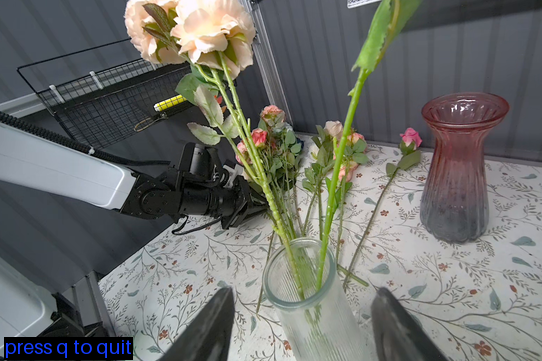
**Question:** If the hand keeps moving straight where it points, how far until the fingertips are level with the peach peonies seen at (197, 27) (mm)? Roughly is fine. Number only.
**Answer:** 188

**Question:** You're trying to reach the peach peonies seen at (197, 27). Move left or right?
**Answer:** left

